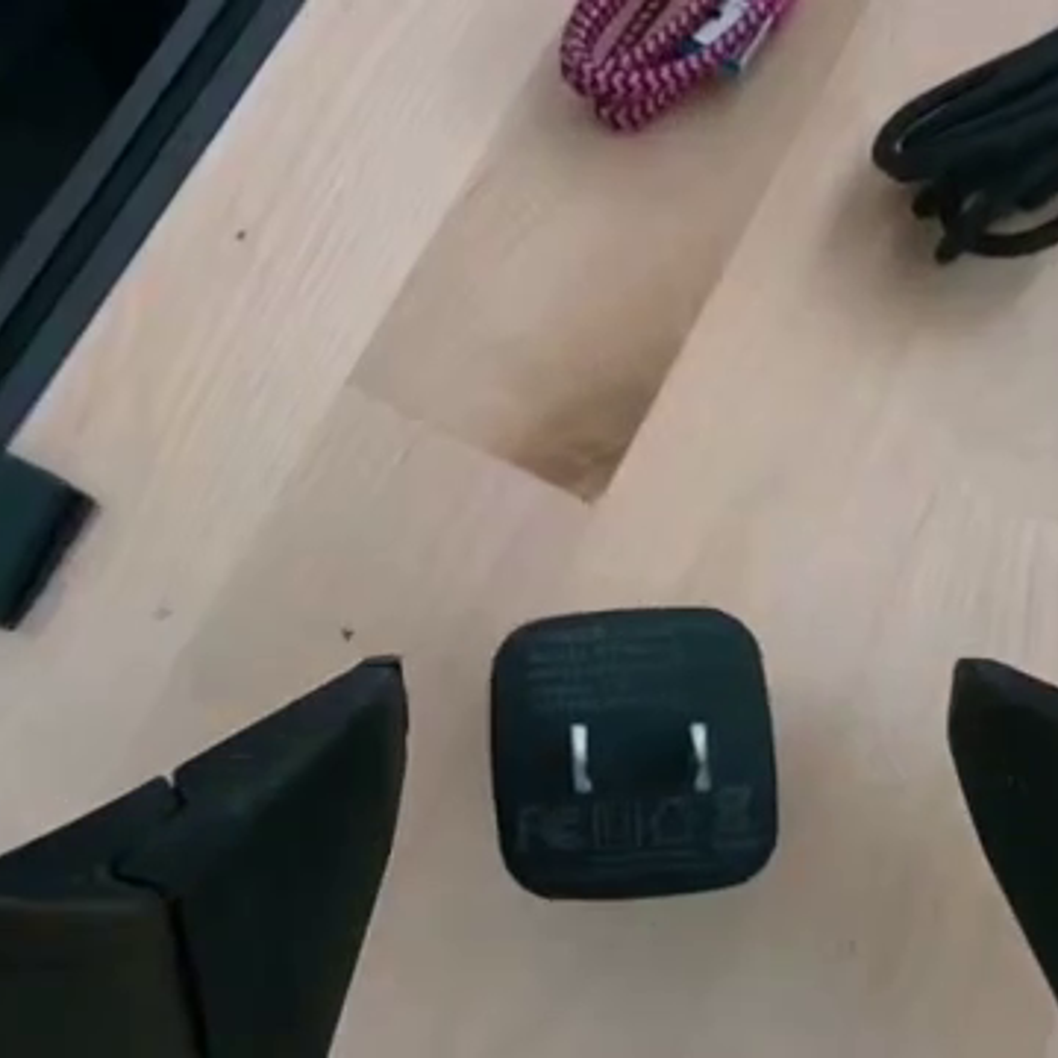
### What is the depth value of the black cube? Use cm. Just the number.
9.8

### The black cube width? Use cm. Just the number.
3.0

